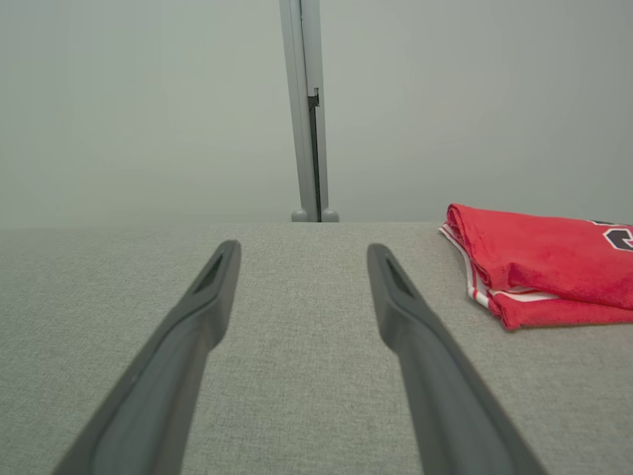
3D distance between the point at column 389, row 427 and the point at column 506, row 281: 0.157 m
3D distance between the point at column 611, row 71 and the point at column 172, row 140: 0.832 m
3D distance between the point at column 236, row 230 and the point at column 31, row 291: 0.238 m
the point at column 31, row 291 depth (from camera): 0.336 m
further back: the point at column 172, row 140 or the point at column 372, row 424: The point at column 172, row 140
